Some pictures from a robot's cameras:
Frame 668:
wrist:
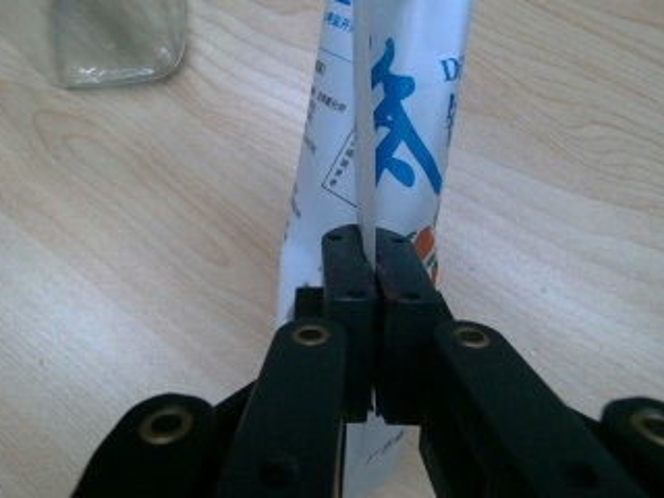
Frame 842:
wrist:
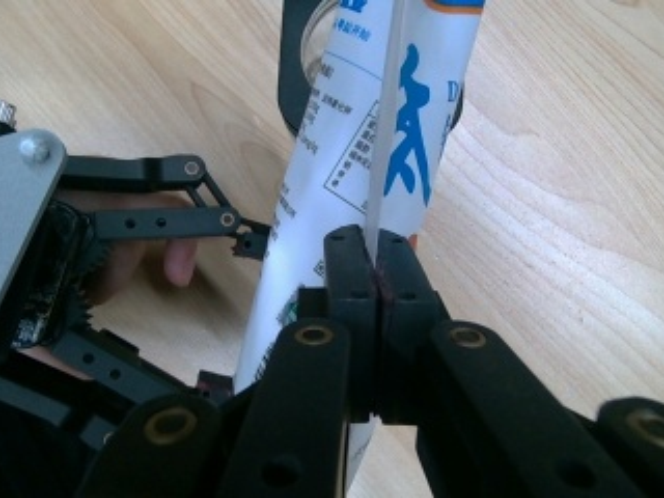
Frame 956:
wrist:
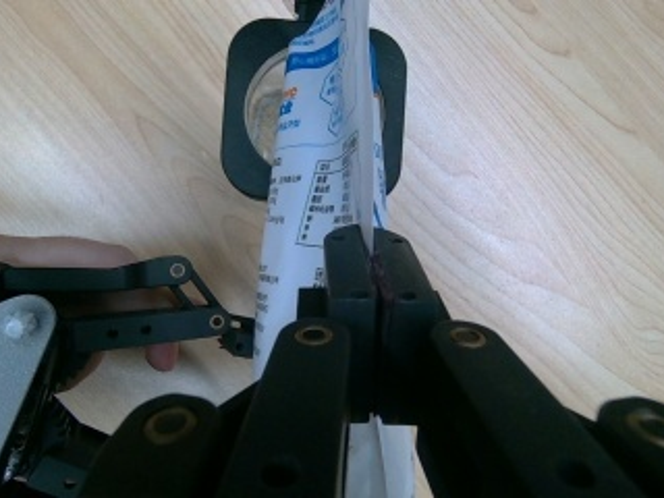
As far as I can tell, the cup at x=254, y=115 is 7.2 inches from the camera.
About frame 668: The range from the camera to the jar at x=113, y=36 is 9.0 inches.
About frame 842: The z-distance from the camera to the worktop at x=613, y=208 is 10.2 inches.
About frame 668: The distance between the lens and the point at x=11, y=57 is 9.0 inches.
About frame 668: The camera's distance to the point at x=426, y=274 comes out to 3.5 inches.
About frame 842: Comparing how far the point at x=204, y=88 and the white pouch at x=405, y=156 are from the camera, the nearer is the white pouch at x=405, y=156.
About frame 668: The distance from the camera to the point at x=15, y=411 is 7.5 inches.
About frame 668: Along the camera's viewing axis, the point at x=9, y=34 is 9.0 inches out.
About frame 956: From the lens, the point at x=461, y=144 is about 10.7 inches away.
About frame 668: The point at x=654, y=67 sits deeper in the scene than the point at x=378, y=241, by 4.7 inches.
